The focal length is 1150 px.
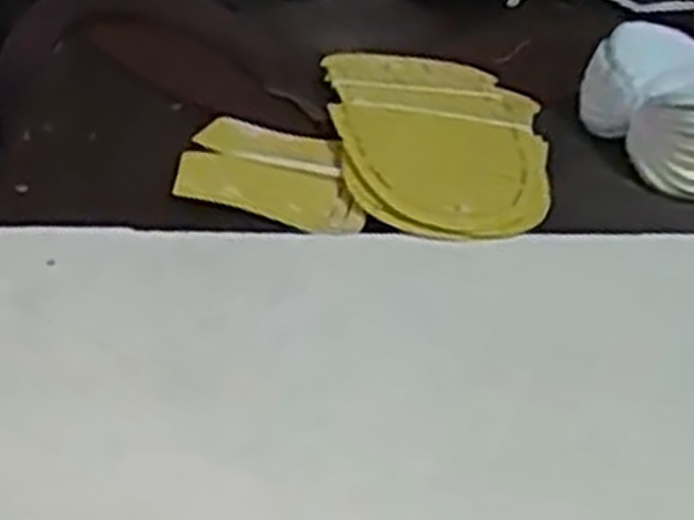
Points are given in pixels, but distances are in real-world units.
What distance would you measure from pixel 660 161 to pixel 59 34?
0.33 meters

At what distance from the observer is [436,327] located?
1.425ft

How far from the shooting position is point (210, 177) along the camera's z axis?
1.670 feet

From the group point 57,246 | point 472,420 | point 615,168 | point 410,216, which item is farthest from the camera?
point 615,168

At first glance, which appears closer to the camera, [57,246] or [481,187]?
[57,246]

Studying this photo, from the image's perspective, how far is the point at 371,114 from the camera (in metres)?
0.56

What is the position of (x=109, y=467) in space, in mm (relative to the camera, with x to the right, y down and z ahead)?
(-72, 63, 345)

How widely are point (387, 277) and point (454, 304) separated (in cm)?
2.9

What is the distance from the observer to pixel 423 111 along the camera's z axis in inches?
22.67

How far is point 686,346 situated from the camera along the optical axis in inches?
17.58

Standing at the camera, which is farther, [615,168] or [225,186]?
[615,168]

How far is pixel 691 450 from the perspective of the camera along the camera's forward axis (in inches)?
15.34

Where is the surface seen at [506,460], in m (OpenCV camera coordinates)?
(0.052, 0.065, 0.372)

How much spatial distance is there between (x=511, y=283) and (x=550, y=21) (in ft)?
1.25

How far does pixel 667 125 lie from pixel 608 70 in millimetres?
64

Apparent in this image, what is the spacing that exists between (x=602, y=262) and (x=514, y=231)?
1.55 inches

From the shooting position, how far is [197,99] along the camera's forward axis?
584 millimetres

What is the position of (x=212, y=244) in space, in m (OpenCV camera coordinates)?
(-0.054, -0.006, 0.459)

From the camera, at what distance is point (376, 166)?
51.0 centimetres

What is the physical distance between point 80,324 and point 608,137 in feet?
1.04

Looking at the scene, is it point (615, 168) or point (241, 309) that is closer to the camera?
point (241, 309)

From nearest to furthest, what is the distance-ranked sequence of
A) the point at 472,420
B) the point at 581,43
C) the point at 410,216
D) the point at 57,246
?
the point at 472,420
the point at 57,246
the point at 410,216
the point at 581,43

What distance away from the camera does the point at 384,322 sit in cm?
43.3
